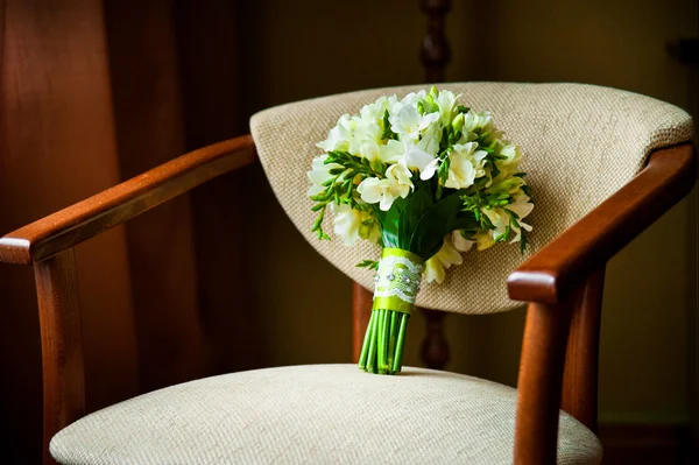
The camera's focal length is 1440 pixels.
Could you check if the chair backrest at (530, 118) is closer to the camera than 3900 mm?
Yes

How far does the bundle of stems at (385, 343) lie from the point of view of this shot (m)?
1.557 m

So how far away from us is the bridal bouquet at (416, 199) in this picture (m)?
1.552 m

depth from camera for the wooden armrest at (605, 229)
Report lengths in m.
1.310 m

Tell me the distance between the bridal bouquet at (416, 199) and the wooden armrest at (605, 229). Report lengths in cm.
29.3 cm

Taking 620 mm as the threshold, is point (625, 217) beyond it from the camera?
Yes

